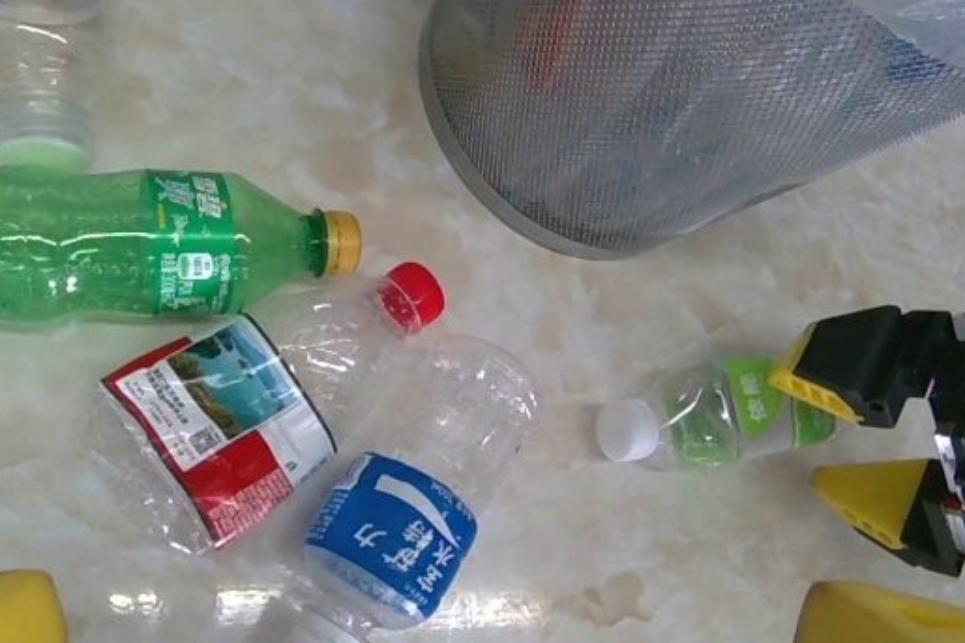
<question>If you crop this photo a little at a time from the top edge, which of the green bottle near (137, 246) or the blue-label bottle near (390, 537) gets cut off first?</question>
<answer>The green bottle.</answer>
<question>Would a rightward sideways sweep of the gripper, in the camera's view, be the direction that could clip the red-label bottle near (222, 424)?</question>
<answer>No.</answer>
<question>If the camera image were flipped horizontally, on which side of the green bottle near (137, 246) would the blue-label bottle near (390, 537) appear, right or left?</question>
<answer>Left.</answer>
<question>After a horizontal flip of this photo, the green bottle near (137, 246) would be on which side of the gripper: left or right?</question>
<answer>Right.</answer>
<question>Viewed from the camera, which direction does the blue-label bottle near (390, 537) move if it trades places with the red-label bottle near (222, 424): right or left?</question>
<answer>Left.</answer>
